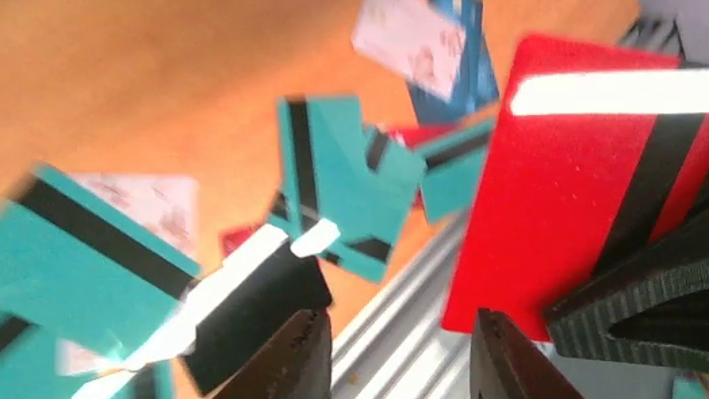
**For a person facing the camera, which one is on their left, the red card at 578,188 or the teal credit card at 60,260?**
The red card.

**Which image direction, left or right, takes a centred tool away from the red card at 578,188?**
Left.

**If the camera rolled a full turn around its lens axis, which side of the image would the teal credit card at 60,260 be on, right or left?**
Left.

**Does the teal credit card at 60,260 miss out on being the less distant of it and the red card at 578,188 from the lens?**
Yes.

